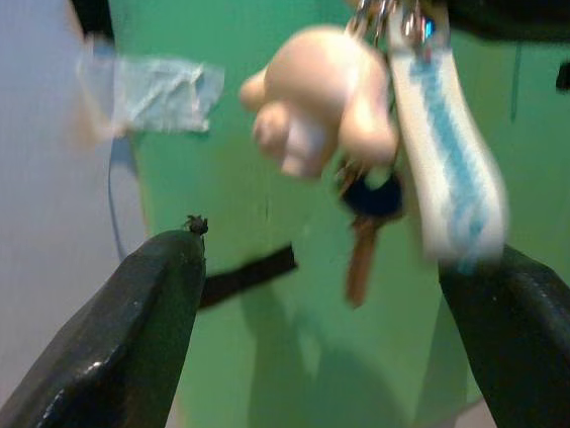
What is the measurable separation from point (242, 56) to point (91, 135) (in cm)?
6.3

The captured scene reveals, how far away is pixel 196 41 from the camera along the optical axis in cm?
15.1

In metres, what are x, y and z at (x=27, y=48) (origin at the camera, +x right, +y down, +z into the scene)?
(-0.082, -0.053, 0.132)

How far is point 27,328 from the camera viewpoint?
16.7 centimetres

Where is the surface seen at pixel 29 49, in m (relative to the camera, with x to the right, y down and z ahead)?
(-0.082, -0.053, 0.133)

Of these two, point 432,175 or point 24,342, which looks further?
point 24,342

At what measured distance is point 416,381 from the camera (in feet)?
0.959

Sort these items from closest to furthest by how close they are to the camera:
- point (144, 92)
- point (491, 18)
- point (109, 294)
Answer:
point (109, 294), point (491, 18), point (144, 92)

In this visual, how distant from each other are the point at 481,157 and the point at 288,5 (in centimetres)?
11.5

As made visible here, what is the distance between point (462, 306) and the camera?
83 mm

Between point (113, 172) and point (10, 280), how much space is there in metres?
0.056

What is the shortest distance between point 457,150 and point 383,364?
22.0 centimetres

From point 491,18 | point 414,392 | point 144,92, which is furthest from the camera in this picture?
point 414,392

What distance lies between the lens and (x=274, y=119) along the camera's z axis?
10.0 centimetres

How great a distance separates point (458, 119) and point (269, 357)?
17.3 centimetres

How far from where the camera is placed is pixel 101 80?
0.143m

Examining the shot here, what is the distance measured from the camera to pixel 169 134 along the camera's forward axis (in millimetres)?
158

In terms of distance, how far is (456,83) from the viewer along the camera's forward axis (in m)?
0.085

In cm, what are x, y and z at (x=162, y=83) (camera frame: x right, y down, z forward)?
(-4.5, -4.8, 15.0)

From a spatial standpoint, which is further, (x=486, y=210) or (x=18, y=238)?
(x=18, y=238)

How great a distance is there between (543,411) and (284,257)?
0.475ft

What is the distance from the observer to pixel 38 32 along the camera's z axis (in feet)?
0.434
